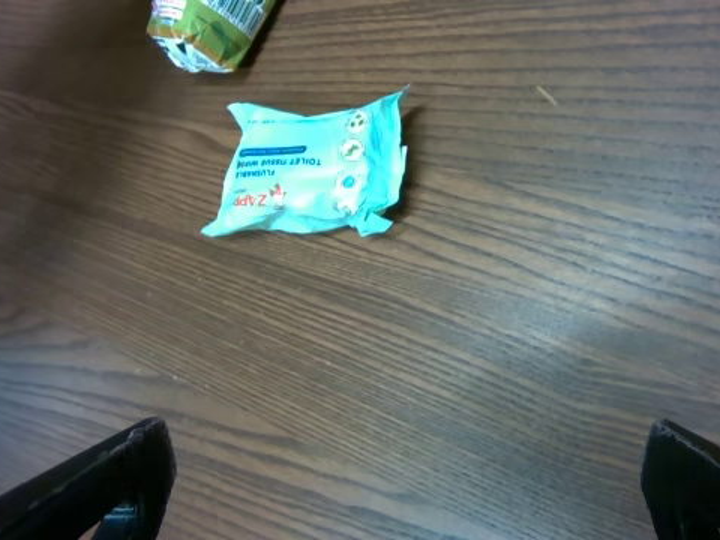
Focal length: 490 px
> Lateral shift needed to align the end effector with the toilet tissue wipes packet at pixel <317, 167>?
Lining my fingers up with the toilet tissue wipes packet at pixel <317, 167> takes a sideways move of 4.7 cm to the left.
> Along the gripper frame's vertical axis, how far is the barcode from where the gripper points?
The TCP, moving up or down in the tool frame to center on the barcode, needs to go 8.5 cm up.
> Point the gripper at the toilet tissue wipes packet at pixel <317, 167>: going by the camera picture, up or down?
In this camera frame, the fingers aim at the toilet tissue wipes packet at pixel <317, 167> once they move up.
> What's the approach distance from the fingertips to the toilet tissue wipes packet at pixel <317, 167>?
Along the tool axis, the toilet tissue wipes packet at pixel <317, 167> sits beyond the tool tip by 17.9 cm.
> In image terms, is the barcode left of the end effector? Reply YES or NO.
YES
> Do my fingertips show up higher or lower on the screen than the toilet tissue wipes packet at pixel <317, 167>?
The fingertips are lower in the picture.
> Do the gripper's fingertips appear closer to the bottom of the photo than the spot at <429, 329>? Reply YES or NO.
YES.
